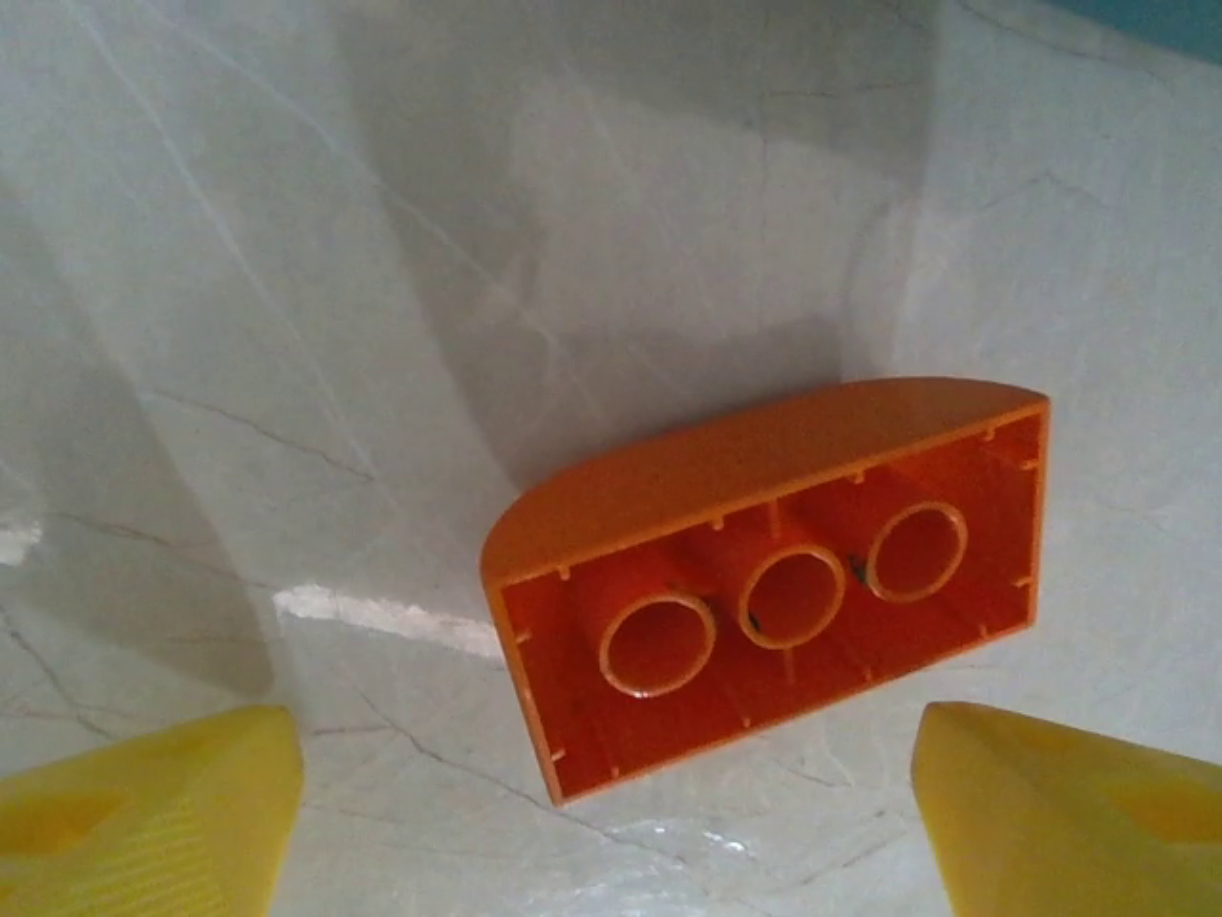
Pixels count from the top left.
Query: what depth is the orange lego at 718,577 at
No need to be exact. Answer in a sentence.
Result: The orange lego at 718,577 has a depth from the camera of 8 centimeters.
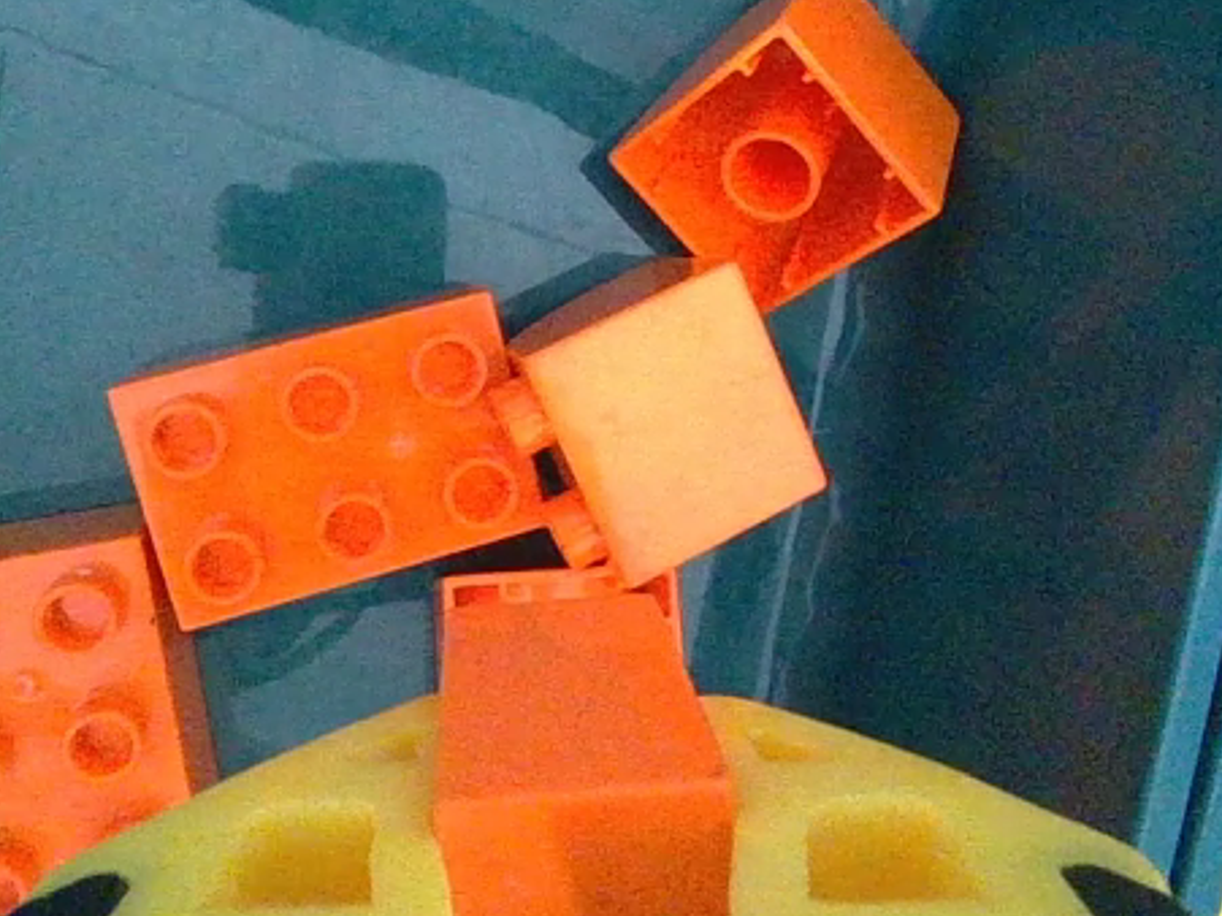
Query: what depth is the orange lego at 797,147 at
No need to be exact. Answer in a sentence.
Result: The orange lego at 797,147 has a depth from the camera of 14 centimeters.
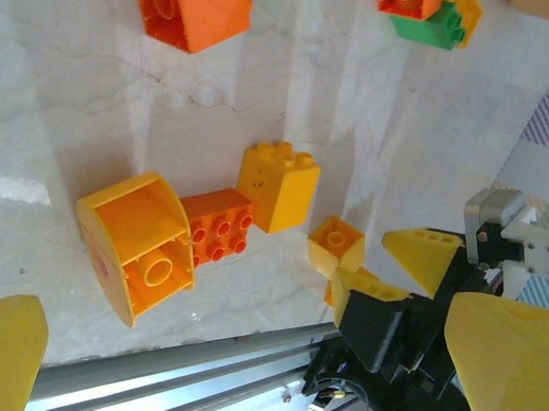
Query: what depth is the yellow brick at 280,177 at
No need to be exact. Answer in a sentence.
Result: The yellow brick at 280,177 has a depth from the camera of 22 centimeters.
